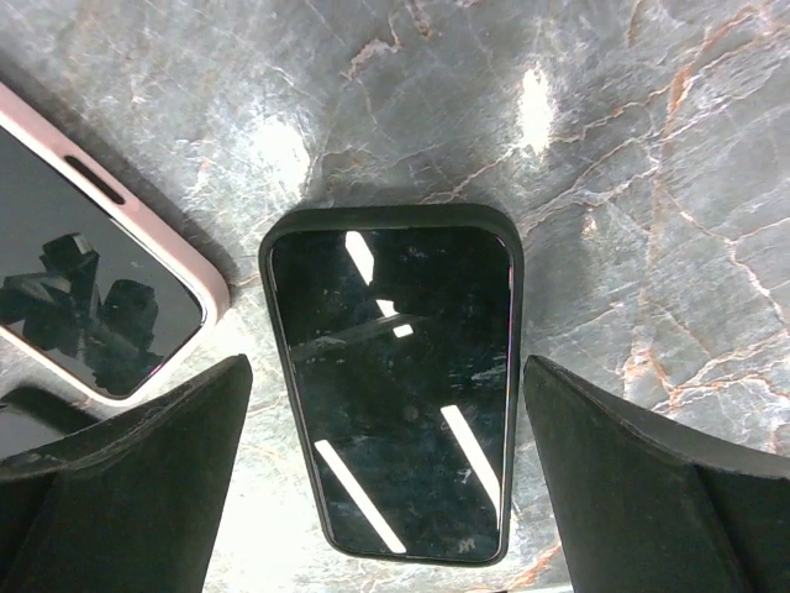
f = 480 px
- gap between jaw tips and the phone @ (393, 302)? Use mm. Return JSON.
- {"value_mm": 22}
